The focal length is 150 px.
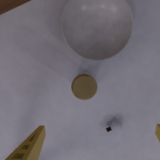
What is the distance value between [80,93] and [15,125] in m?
0.27

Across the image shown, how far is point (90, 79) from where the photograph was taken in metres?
0.30

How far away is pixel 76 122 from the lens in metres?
0.45

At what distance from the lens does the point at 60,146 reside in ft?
1.50

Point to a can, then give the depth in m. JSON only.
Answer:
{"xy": [84, 86], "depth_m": 0.301}

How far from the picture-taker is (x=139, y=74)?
42.6 centimetres

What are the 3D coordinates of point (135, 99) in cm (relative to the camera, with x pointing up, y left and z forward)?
(-5.6, -16.4, 43.3)

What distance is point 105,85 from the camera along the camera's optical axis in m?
0.43

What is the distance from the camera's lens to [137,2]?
16.09 inches

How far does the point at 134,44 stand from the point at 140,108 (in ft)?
0.61

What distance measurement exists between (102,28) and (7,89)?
32.2 centimetres

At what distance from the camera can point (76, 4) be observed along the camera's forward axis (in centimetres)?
39.1

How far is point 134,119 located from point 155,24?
277 mm

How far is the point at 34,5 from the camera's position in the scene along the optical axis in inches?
16.62

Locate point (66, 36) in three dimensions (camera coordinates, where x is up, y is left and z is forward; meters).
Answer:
(0.111, 0.034, 0.389)
